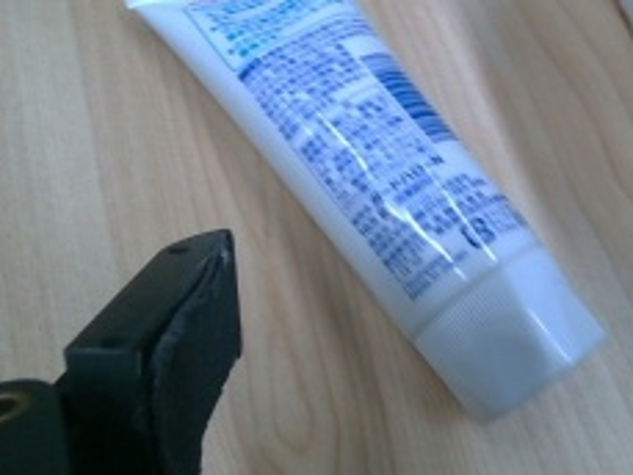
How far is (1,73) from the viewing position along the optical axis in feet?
0.597

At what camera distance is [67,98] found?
180 mm

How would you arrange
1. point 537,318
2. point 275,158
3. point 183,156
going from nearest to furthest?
point 537,318 < point 275,158 < point 183,156

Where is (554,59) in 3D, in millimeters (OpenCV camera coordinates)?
(77, -58, 185)

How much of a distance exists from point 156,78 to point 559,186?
4.87 inches

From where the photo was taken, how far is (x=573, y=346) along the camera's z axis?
13.1cm

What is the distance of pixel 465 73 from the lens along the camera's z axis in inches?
7.21

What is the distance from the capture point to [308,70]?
0.497 ft

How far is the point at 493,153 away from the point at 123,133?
10.7 centimetres

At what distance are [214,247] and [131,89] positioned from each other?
105mm

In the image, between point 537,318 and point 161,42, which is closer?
point 537,318

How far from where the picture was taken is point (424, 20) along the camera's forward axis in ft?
0.618

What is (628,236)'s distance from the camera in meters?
0.168

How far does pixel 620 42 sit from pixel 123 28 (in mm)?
158

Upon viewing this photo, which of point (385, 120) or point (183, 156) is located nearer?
point (385, 120)

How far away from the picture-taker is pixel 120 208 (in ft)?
0.558

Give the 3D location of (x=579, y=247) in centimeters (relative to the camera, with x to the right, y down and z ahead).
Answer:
(7.6, 0.3, 16.7)

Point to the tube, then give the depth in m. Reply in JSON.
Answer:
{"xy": [357, 150], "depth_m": 0.140}
